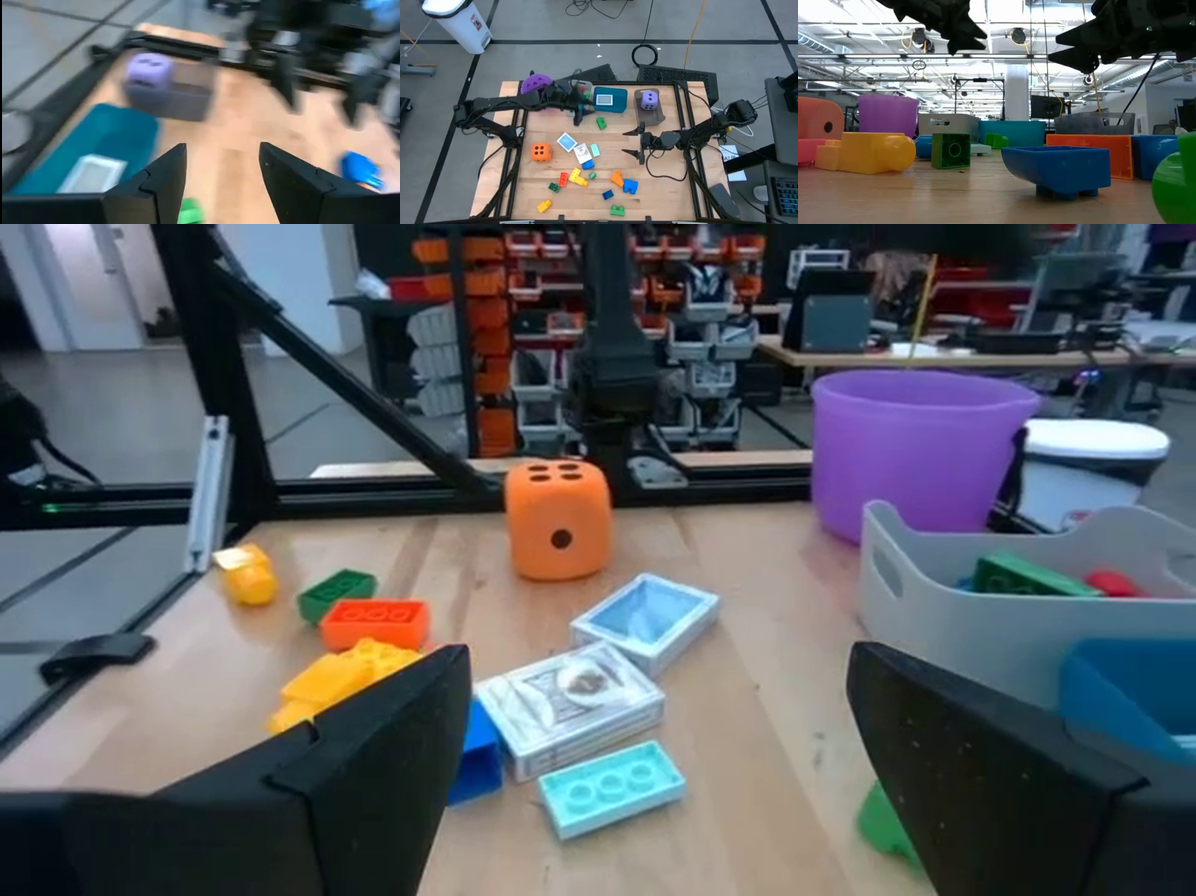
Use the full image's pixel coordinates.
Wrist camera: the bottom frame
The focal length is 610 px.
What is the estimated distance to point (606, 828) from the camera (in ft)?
0.914

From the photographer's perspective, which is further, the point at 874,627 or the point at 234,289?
the point at 234,289

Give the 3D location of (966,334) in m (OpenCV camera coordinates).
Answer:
(1.348, -0.839, 2.214)

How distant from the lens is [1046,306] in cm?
311.3

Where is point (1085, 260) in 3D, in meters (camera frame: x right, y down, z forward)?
(2.448, -1.532, 3.039)

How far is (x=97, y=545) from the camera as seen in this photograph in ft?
7.752

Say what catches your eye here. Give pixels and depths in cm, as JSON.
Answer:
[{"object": "purple bucket", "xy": [923, 445], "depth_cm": 47.2}]

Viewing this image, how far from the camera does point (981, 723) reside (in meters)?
0.073

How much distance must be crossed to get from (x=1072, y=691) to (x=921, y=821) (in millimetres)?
266

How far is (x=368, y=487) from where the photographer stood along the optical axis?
0.639m

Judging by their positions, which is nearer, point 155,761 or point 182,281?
point 155,761

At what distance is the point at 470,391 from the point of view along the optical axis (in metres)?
2.485

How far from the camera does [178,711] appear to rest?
1.155 ft

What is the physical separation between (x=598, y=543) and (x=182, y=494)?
0.453 metres

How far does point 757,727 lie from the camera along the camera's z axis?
0.340 m

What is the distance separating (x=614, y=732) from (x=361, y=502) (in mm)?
409

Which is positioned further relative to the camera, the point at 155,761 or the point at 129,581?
the point at 129,581

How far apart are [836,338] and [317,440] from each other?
266.6 centimetres
